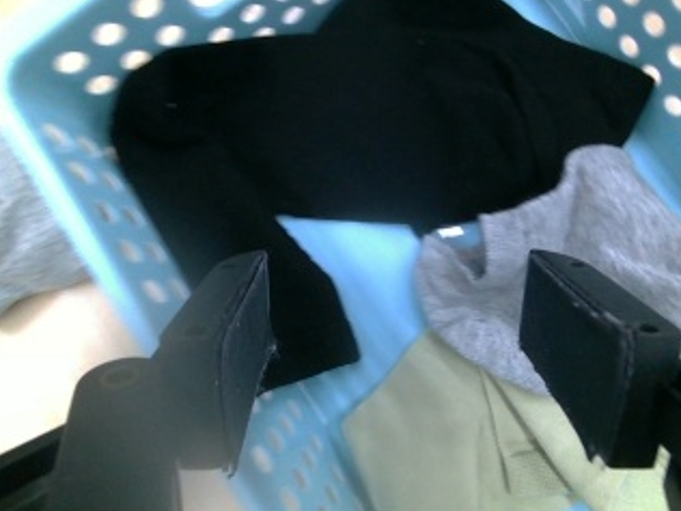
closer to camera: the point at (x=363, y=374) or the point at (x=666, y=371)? the point at (x=666, y=371)
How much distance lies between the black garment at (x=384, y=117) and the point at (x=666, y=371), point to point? 6.1 in
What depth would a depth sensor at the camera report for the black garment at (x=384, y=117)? 7.8 in
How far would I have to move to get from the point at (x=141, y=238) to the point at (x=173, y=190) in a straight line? 1.2 in
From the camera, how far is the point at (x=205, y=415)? 2.8 in
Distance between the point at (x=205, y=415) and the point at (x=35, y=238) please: 6.2 in
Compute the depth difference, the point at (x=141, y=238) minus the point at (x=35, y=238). -1.2 in
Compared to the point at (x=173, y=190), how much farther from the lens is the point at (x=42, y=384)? 1.5 in
